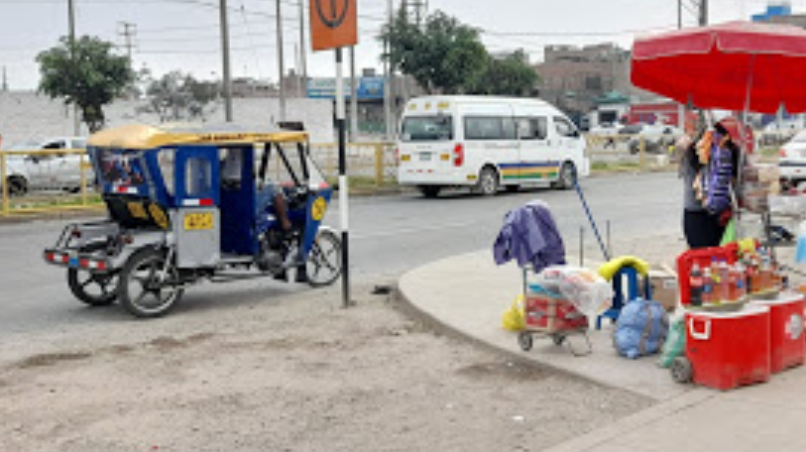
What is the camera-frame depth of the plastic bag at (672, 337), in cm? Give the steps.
Edges: (683, 313), (667, 367)
Actual size parallel to the image plane ≈ 38.1 cm
Size in pixels = sqrt((683 - 667)^2 + (367 - 313)^2) = 56 px
Focal length ≈ 1060 px
Distance = focal length * actual size / size in pixels = 1060 * 38.1 / 56 = 721.2 cm
